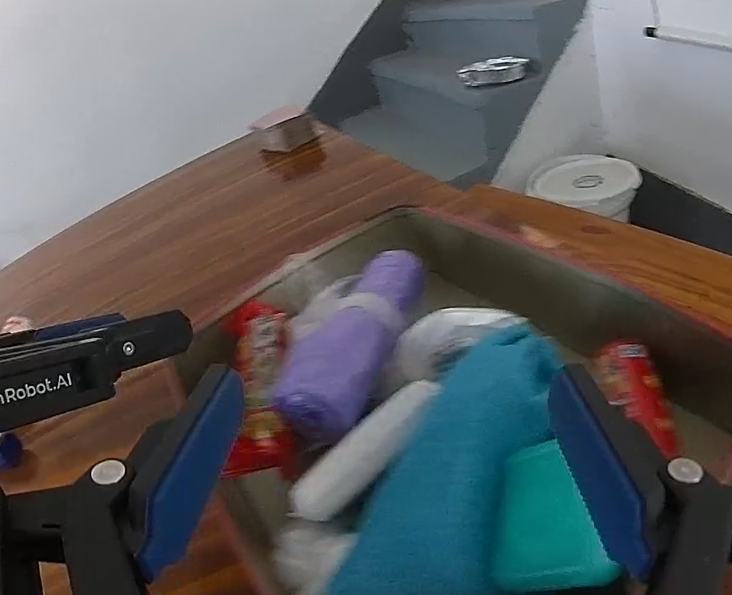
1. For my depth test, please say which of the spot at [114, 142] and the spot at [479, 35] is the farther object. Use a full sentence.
Between the spot at [479, 35] and the spot at [114, 142], the one that lies farther from the camera is the spot at [114, 142].
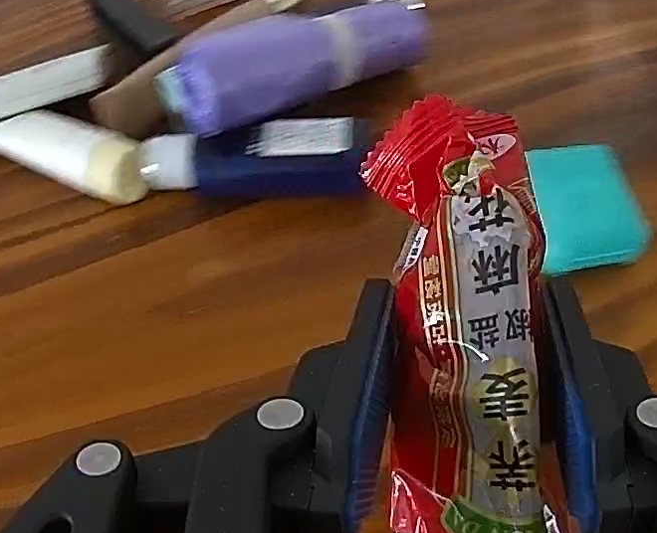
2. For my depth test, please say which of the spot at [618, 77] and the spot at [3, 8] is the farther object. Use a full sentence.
Between the spot at [3, 8] and the spot at [618, 77], the one that lies farther from the camera is the spot at [3, 8].
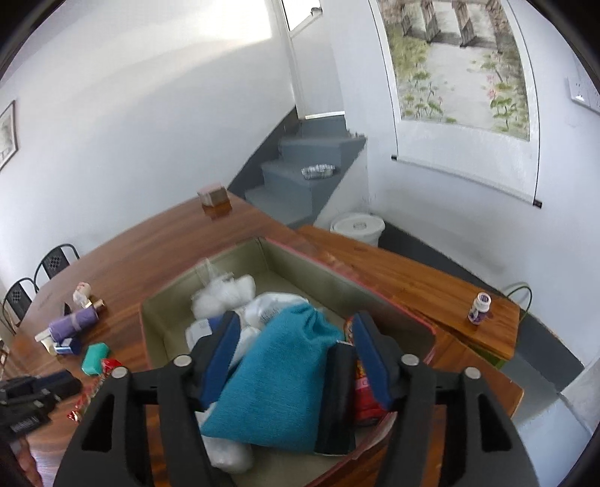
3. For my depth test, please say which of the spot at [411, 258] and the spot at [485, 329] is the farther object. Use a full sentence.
Between the spot at [485, 329] and the spot at [411, 258], the one that lies farther from the camera is the spot at [411, 258].
